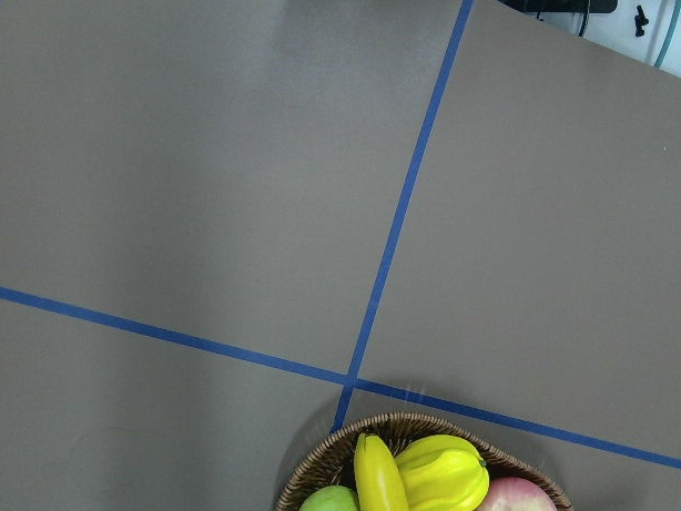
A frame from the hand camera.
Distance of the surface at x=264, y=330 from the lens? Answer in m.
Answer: 0.48 m
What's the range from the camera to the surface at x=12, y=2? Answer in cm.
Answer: 44 cm
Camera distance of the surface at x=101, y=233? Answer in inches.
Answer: 18 in
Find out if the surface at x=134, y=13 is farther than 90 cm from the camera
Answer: No
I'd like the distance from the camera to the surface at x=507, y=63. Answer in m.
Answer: 0.51 m
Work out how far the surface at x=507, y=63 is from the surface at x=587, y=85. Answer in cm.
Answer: 9 cm
